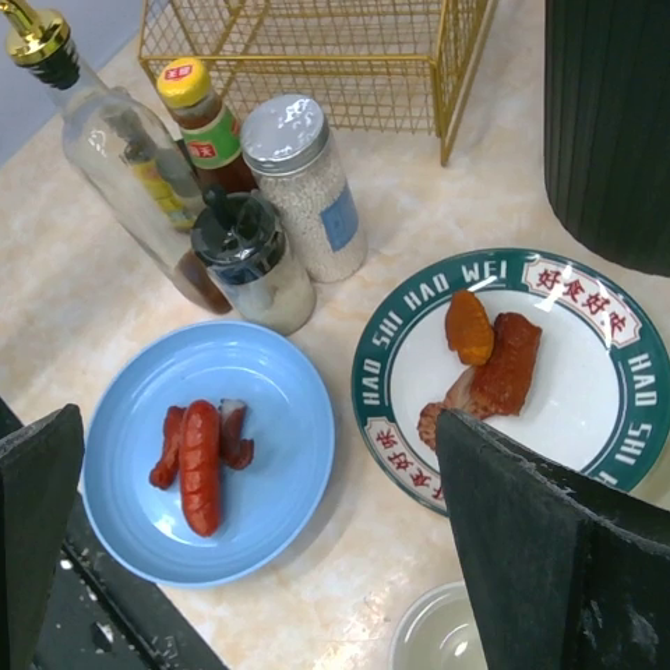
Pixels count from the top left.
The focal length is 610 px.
With a horizontal ruler's zero at the left edge of the photo, which has the larger reading, the silver-lidded jar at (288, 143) or the gold cap at (184, 83)?
The silver-lidded jar
Someone meant to say 'the right one' of the silver-lidded jar and the gold cap at (184, 83), as the camera sees them, but said 'the left one' by mistake. Which did they intend, the gold cap at (184, 83) or the silver-lidded jar?
The silver-lidded jar
